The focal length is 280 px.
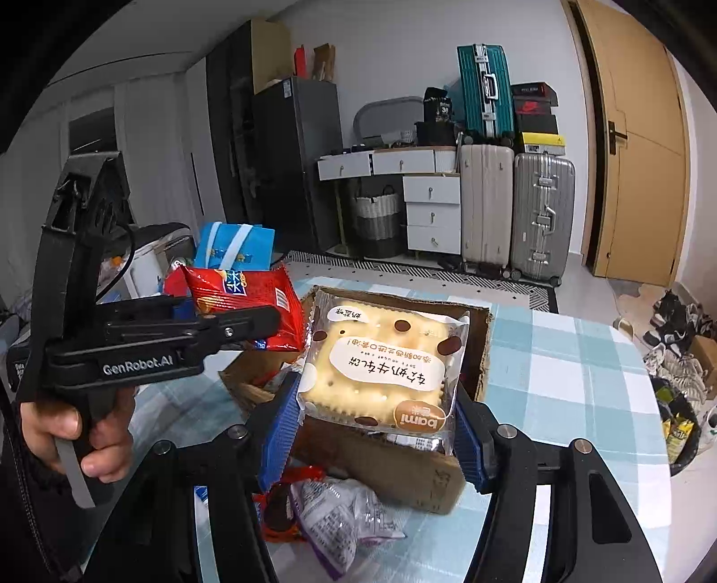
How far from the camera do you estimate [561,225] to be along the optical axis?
1201 mm

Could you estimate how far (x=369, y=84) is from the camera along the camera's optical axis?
1.69 metres

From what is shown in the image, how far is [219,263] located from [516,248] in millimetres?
1510

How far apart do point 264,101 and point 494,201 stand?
1.91m

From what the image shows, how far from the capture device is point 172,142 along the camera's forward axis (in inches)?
88.09

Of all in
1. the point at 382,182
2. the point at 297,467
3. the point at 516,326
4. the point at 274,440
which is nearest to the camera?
the point at 274,440

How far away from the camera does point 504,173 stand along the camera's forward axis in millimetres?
1248

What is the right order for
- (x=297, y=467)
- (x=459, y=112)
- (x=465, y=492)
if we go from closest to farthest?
(x=465, y=492)
(x=297, y=467)
(x=459, y=112)

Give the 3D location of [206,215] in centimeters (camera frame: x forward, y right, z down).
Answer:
(278.8, -201.2, -115.4)

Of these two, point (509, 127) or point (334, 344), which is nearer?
point (334, 344)

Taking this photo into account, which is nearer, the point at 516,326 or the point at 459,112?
the point at 516,326

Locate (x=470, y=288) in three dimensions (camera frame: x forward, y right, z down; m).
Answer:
(1.474, 0.556, -0.125)

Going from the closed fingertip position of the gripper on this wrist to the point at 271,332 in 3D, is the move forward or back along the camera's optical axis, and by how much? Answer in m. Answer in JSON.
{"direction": "forward", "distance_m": 0.022}

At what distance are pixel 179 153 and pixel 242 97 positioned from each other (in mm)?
1276

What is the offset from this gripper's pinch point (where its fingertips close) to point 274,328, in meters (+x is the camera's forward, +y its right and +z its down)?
(0.023, -0.057, -0.026)

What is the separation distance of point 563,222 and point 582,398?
137.6 cm

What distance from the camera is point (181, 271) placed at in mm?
696

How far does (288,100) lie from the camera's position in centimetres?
152.8

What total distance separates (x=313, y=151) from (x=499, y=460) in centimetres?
221.8

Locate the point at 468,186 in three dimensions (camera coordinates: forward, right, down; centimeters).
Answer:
(140.0, 56.3, -71.3)

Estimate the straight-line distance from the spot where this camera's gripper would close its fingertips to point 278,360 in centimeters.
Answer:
16.2

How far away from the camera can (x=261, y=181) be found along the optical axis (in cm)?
213.9

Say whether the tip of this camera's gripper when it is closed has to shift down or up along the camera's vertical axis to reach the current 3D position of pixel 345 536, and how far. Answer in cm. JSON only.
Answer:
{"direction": "down", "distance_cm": 10.3}

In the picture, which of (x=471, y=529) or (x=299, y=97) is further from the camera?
(x=299, y=97)

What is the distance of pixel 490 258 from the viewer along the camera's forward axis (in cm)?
155.0

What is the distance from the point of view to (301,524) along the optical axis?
0.14 metres

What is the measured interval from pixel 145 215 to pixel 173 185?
511 millimetres
